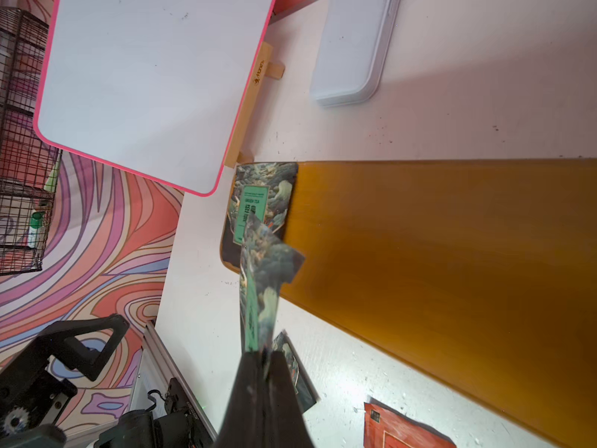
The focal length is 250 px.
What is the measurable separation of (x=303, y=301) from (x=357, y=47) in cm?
29.8

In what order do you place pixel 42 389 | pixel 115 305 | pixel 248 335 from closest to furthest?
pixel 248 335 < pixel 42 389 < pixel 115 305

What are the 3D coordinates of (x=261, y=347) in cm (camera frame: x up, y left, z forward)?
(-4.0, 1.3, 8.5)

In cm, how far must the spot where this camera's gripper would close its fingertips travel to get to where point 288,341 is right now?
28.4

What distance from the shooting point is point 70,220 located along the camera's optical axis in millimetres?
502

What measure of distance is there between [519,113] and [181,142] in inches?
16.42

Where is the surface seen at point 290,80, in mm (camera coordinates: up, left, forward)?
(229, 17, 431)

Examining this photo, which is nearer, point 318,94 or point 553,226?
point 553,226

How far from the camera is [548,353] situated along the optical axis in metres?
0.104

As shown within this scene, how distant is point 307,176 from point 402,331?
10.6 cm

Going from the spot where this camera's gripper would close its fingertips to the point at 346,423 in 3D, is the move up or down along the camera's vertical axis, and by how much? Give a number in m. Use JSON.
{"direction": "down", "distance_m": 0.159}

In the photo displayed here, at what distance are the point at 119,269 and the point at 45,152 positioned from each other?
0.291 meters

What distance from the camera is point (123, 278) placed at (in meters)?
0.603

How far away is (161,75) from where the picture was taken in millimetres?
367

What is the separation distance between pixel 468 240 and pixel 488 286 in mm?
19

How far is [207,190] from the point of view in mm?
434

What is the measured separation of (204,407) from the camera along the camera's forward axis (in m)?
0.455

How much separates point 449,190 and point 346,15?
12.39 inches

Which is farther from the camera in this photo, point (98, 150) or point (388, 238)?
point (98, 150)

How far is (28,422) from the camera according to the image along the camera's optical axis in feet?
0.575

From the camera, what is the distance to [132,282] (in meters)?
0.619

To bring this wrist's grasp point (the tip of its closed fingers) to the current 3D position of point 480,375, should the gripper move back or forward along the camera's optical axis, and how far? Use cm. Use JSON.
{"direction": "forward", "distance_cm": 2.0}

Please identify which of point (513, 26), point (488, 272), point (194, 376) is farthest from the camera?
point (194, 376)

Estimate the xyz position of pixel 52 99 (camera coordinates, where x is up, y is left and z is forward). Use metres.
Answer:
(0.169, 0.356, 0.319)

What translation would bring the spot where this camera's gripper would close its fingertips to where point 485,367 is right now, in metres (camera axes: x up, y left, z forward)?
(-0.005, -0.087, 0.019)

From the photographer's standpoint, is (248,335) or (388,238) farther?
(388,238)

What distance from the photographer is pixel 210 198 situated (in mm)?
544
